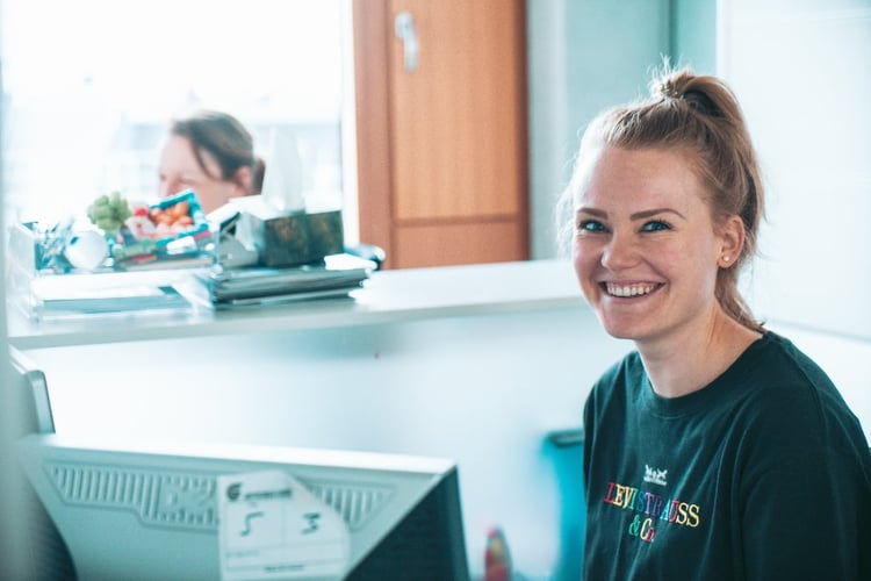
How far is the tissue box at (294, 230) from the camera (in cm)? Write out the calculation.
Edges: (231, 234), (344, 234)
True size ≈ 11.6 cm
Size in pixels = 344 - 231 = 113 px
Focal length ≈ 1980 px
Distance = focal length × true size / size in pixels = 1980 × 11.6 / 113 = 203.3 cm
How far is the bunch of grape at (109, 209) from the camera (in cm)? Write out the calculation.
Edges: (86, 211), (131, 211)
True size ≈ 4.7 cm
Size in pixels = 131 - 86 = 45 px
Distance = focal length × true size / size in pixels = 1980 × 4.7 / 45 = 206.8 cm
